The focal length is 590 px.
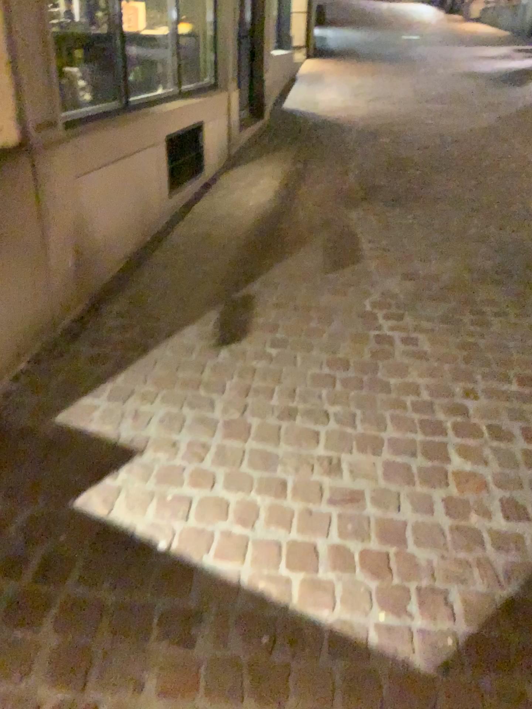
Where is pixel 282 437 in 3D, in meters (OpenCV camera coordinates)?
(0.06, 0.29, 1.86)

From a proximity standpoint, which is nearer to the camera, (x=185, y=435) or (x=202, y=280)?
(x=185, y=435)

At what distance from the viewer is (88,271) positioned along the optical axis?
8.30ft

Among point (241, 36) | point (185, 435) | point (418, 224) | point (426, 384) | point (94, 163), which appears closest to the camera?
point (185, 435)

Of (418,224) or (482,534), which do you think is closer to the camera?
(482,534)

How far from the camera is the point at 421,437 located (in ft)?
6.22

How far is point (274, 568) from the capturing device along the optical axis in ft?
4.74

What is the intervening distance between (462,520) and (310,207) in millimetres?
2532

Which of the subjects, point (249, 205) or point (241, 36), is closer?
point (249, 205)

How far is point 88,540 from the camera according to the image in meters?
1.49

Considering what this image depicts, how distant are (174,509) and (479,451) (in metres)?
0.96

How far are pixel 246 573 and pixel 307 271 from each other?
179 centimetres

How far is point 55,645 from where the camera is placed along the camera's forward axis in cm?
125

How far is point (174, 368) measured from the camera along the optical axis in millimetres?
2156

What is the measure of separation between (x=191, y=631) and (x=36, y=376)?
1127mm

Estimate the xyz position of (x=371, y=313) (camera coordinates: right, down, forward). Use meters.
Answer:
(0.46, -0.15, 2.58)

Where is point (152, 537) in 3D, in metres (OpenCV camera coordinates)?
(-0.29, 0.48, 1.50)

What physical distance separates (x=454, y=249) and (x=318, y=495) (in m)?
2.05

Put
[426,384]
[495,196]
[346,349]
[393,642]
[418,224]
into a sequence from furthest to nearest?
[495,196]
[418,224]
[346,349]
[426,384]
[393,642]

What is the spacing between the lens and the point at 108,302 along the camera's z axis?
8.46 ft

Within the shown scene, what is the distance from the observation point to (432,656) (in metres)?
1.27

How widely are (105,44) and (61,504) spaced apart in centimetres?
225

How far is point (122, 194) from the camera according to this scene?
9.09 feet
